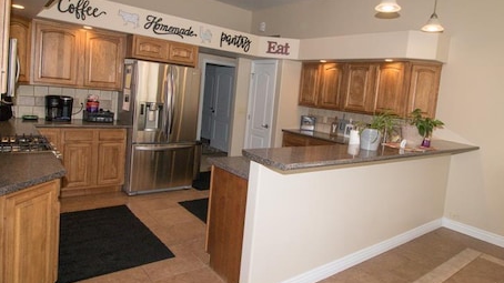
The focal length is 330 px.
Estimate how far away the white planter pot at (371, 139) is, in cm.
310.9
